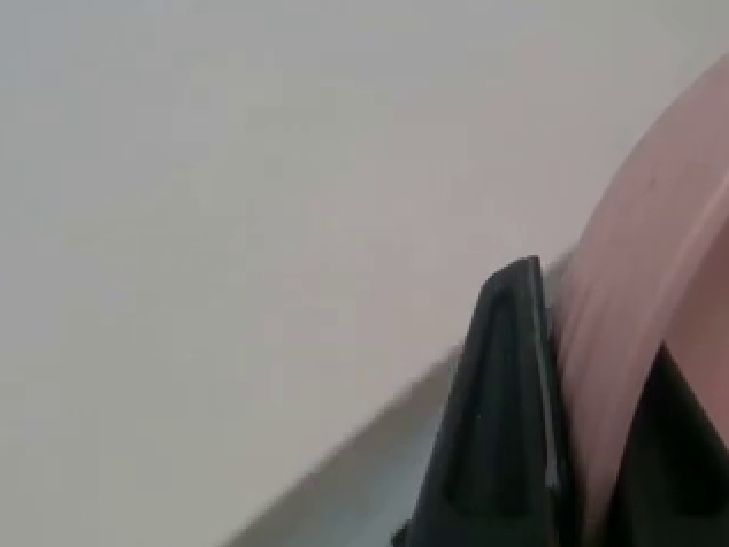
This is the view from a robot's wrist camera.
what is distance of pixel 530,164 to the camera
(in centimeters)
Estimated at 27.9 centimetres.
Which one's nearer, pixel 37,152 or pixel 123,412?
Pixel 123,412 is the nearer one.
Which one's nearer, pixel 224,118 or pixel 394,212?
Pixel 394,212 sits closer.
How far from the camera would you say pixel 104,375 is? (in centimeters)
It's 25.2 centimetres away.
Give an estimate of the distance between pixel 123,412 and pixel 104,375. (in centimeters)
I'd say 1.5 centimetres.
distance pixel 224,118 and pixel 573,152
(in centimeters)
My estimate is 14.7 centimetres.
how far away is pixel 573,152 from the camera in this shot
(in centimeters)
It's about 27.8 centimetres away.
